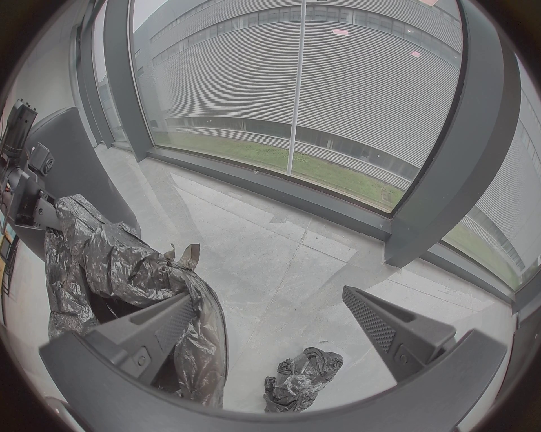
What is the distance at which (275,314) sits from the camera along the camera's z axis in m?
0.286

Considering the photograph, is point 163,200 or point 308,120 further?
point 163,200

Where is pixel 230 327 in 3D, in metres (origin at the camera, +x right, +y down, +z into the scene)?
(-0.086, 0.239, 0.264)

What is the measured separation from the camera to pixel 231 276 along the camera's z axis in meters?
0.342

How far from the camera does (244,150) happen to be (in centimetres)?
53.7

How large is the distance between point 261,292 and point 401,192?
0.494 m

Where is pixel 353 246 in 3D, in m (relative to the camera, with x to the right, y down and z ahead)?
(0.248, 0.088, 0.397)

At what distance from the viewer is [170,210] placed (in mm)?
482

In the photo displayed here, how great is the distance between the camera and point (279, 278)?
342 mm

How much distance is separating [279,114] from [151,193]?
24.77 inches

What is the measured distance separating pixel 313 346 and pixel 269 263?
0.717ft

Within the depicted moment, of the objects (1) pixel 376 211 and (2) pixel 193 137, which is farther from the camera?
(2) pixel 193 137

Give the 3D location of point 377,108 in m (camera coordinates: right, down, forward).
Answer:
(0.262, -0.266, 0.257)

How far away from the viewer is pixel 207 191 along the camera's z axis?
552 mm

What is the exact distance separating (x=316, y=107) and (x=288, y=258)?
414 millimetres

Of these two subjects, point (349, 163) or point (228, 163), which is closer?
point (349, 163)

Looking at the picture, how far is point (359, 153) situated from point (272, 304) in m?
0.454

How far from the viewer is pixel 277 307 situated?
296mm

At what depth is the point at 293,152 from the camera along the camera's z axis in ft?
1.497

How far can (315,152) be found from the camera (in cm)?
42.0

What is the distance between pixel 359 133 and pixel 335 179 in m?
0.163
